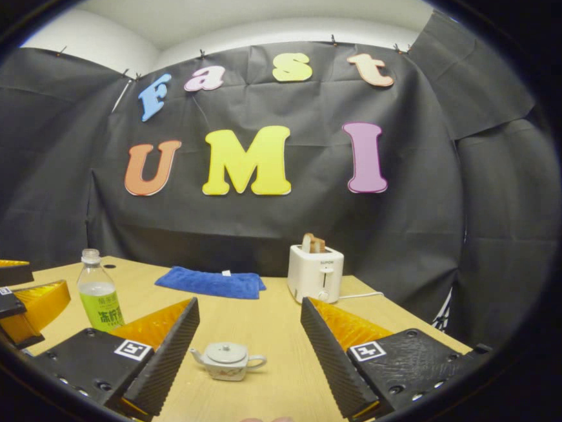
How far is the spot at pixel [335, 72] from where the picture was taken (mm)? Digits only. 788
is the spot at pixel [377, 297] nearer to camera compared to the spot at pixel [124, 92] Yes
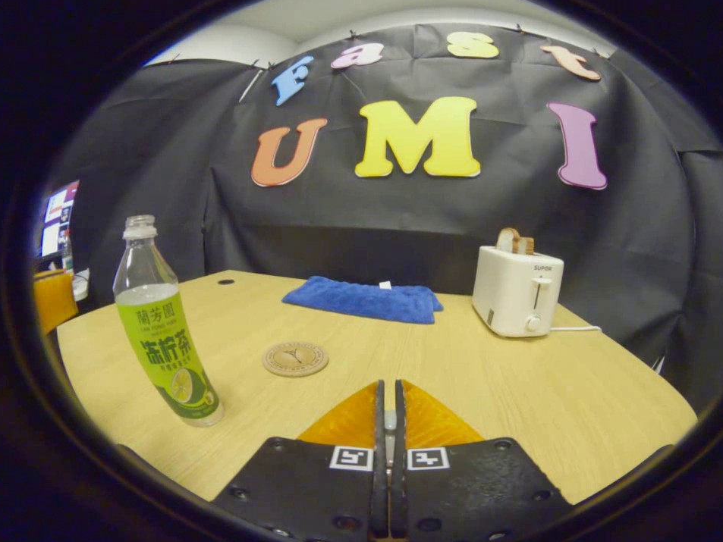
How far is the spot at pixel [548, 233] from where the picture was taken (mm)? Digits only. 473
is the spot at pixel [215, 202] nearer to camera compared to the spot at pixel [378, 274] No
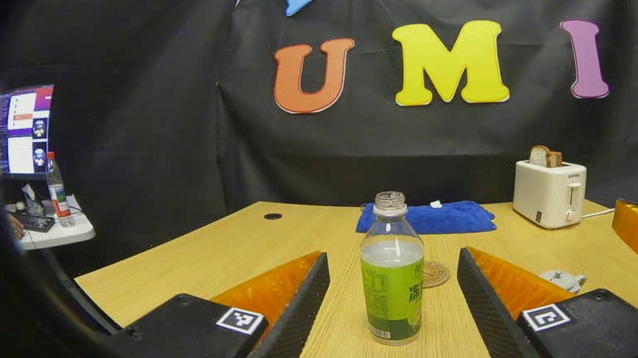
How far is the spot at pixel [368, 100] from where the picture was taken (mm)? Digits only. 704
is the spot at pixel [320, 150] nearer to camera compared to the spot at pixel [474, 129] No
